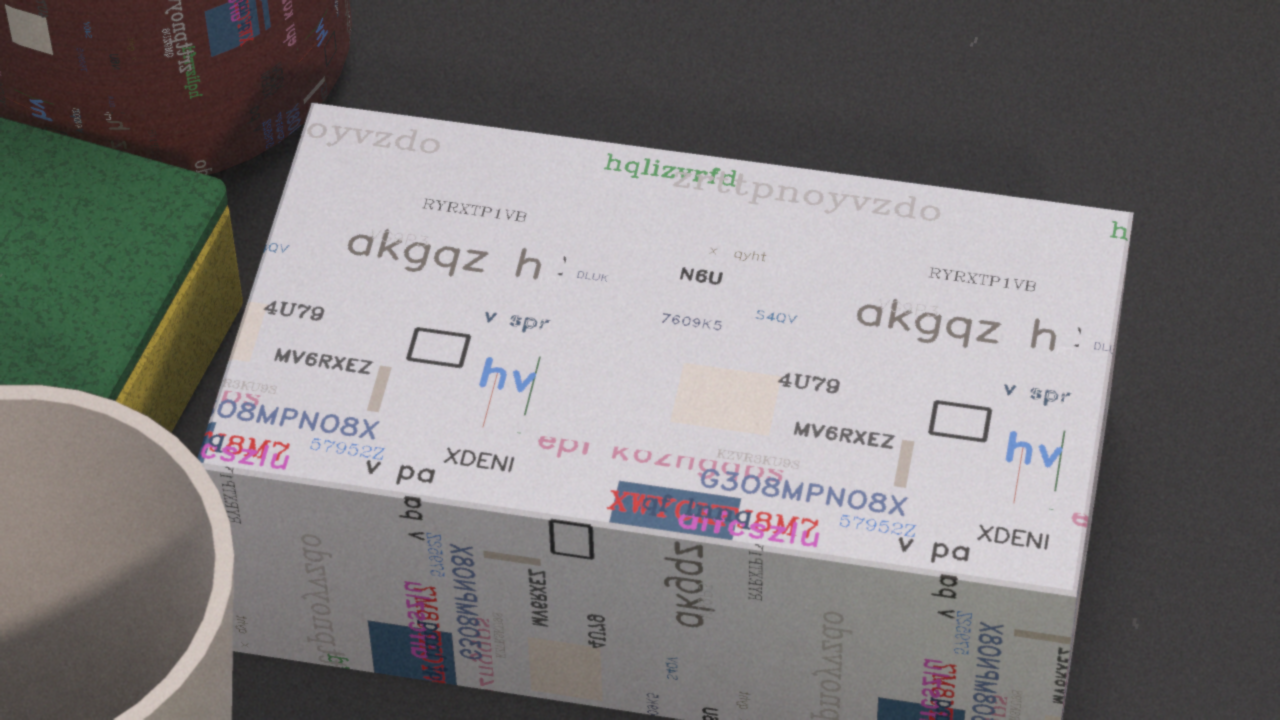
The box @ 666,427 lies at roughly 73.1cm from the camera.
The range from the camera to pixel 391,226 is 76.2cm.
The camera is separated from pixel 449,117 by 86.1cm.
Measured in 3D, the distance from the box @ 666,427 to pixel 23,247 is 14.5cm.
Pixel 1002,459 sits 72.5cm from the camera.
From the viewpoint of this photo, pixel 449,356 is 74.2cm away.
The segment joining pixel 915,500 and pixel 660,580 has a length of 4.9cm.
